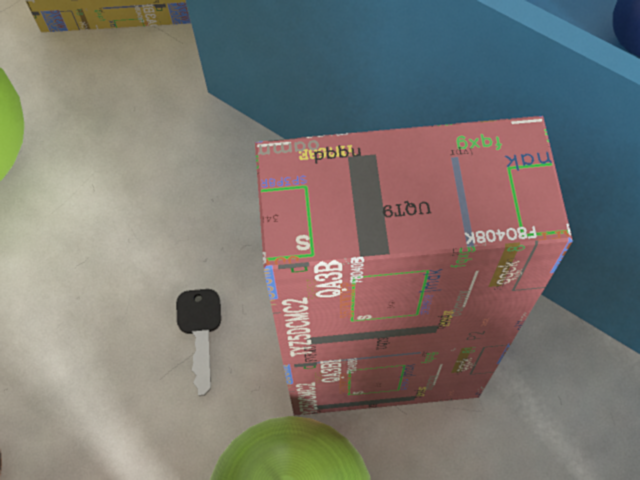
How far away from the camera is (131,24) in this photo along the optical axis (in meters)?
0.49

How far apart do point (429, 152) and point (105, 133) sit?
0.26m

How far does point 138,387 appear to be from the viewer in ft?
1.32

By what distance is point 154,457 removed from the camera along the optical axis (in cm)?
38.9

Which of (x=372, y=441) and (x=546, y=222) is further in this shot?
(x=372, y=441)

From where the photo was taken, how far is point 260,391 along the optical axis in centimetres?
40.1

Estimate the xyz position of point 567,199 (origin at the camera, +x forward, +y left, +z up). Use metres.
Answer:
(0.339, -0.097, 0.016)

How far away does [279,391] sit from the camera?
40.0cm

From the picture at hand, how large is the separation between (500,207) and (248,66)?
0.680 ft

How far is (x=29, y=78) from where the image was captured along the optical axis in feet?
1.56

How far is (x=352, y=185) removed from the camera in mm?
246

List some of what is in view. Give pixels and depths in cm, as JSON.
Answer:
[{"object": "key", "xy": [200, 326], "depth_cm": 41.1}]

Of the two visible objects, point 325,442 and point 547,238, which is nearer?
point 547,238

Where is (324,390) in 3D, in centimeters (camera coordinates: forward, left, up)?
(35.9, -0.2, -6.3)

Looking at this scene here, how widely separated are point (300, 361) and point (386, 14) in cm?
13.1

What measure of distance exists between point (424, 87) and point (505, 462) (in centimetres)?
17.1

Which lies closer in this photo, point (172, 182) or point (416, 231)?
point (416, 231)

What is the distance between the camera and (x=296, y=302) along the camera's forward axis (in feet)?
0.86
